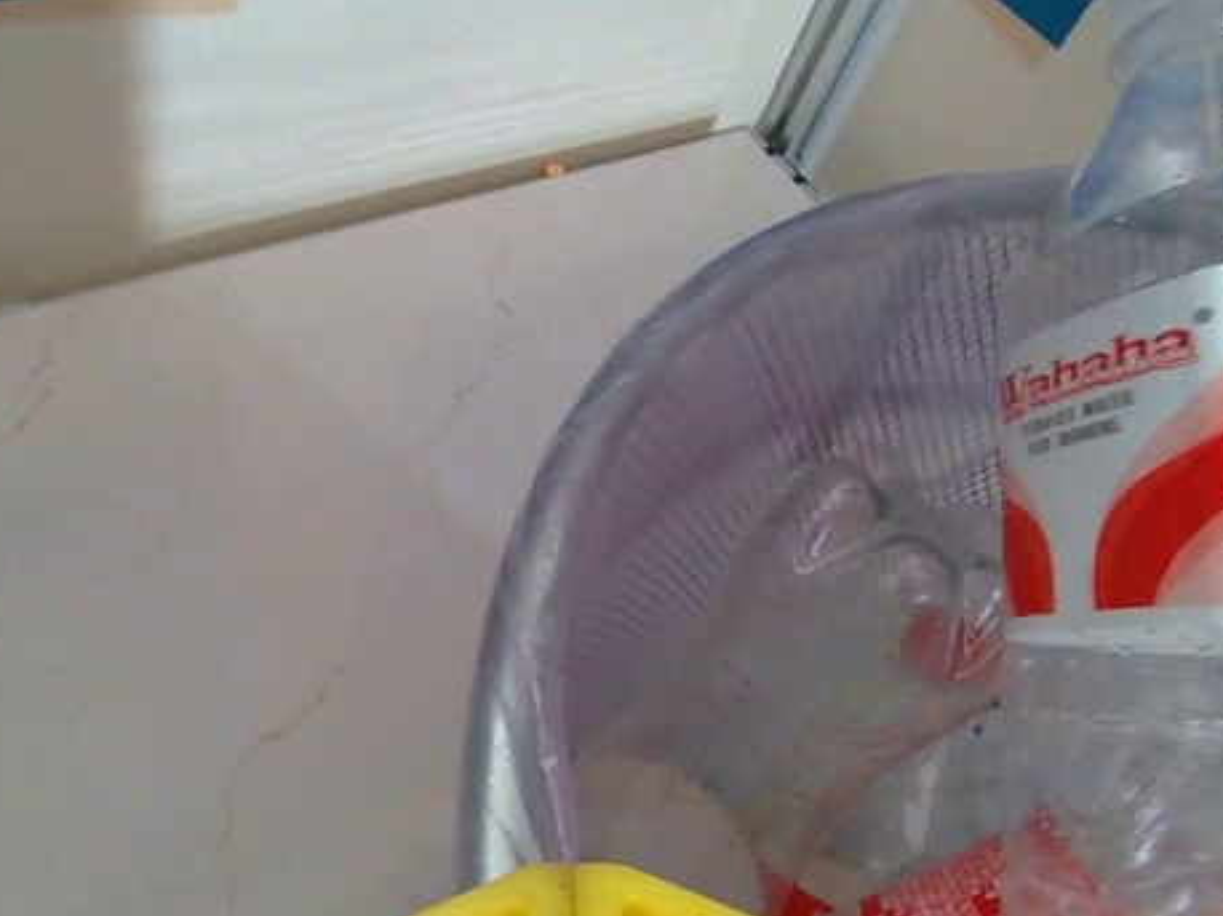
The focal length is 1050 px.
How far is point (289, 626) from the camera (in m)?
0.41
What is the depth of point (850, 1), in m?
0.65
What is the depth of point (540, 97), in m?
0.58
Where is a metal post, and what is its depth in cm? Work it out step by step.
Position in the image: (853, 25)
Endpoints: (815, 0), (889, 39)
Span in the image = sqrt((889 - 815)^2 + (39 - 0)^2) = 84 px
True span: about 5.2 cm
Distance from the camera = focal length * true span / span in the image = 1050 * 5.2 / 84 = 65.0 cm
